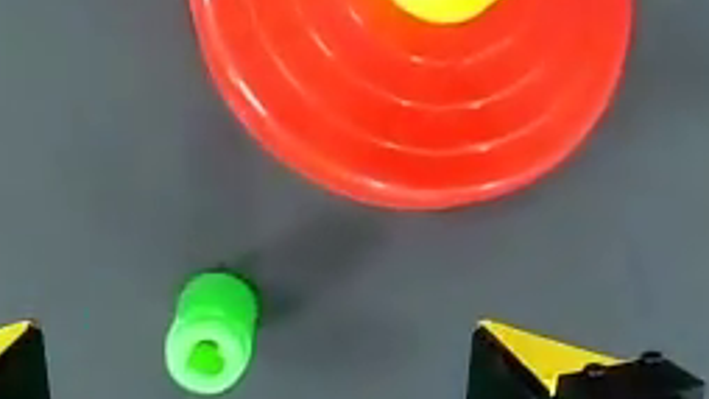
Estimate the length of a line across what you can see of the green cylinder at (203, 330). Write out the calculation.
True size: about 2.5 cm
Edge pixels: (168, 324), (256, 341)
Size in the image = sqrt((256 - 168)^2 + (341 - 324)^2) = 90 px
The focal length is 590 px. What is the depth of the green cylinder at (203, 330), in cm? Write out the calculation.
Distance from the camera = focal length * true size / size in the image = 590 * 2.5 / 90 = 16.4 cm
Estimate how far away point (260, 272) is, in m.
0.206
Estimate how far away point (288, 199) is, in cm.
20.8
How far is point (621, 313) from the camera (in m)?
0.207
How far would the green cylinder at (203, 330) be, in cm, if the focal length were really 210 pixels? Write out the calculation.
Distance from the camera = focal length * true size / size in the image = 210 * 2.5 / 90 = 5.8 cm
